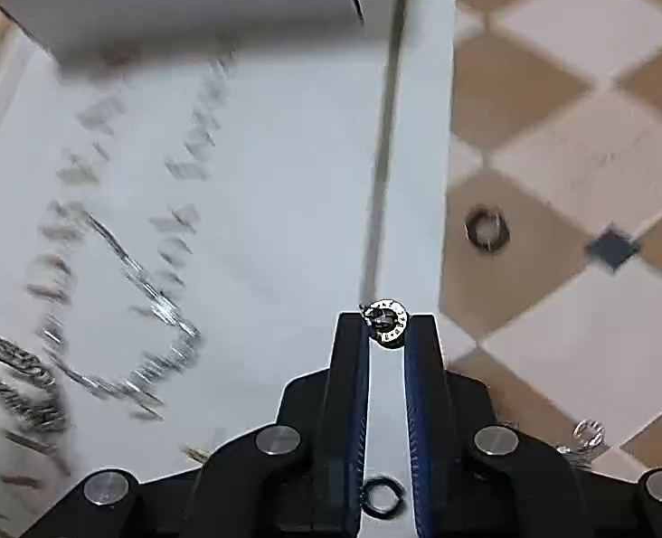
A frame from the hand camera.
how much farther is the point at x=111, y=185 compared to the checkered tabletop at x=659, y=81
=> about 60 mm
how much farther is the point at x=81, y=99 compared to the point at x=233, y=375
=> about 65 mm
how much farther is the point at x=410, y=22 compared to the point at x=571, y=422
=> about 56 mm
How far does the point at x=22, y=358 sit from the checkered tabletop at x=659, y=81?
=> about 267 mm
